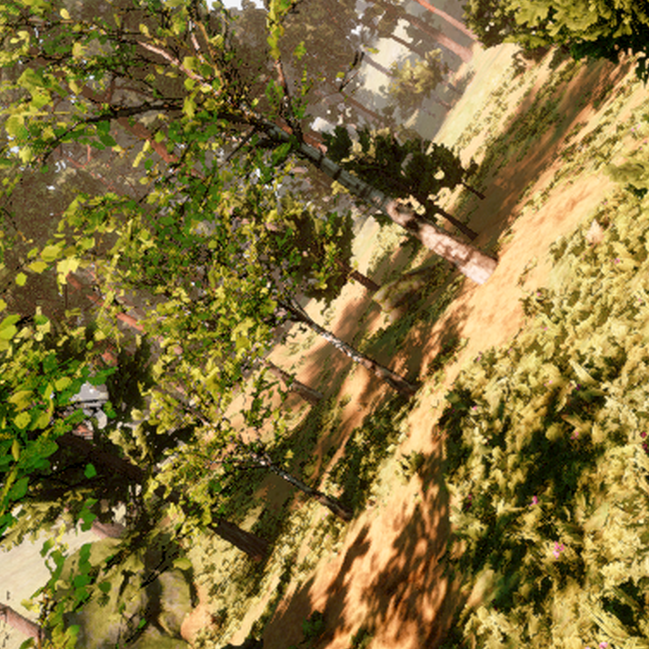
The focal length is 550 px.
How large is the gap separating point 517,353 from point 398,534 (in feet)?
13.5

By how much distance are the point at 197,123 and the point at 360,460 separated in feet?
29.6

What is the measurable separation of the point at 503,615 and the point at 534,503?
1.33m

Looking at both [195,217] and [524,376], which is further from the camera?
[195,217]

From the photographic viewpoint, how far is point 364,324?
91.8 ft

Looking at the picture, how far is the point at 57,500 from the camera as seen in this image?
49.6ft

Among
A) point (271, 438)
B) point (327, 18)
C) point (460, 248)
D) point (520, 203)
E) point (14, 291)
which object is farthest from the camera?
point (327, 18)

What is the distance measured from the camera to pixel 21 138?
10.3m

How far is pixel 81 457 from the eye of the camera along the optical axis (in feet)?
59.8

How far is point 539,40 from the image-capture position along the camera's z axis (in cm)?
206

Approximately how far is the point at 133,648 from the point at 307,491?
404 inches

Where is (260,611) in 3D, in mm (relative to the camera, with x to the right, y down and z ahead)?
(-1648, 7703, 15417)

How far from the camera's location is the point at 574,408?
7.04 m

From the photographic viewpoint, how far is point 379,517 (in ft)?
38.5

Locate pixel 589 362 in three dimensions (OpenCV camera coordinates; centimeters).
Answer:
(352, 49, 712)

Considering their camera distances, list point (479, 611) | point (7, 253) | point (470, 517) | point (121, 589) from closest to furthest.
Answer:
point (479, 611)
point (470, 517)
point (121, 589)
point (7, 253)

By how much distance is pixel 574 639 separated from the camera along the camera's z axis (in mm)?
4845

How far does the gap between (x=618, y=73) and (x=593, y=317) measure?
437 inches

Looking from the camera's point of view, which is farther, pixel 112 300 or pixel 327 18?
pixel 327 18

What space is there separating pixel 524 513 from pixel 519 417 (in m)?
2.09

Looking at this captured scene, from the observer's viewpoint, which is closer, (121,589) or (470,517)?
(470,517)

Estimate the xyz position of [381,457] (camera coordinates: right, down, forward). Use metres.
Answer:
(1.43, 3.19, 13.52)

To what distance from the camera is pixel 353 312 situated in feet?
112
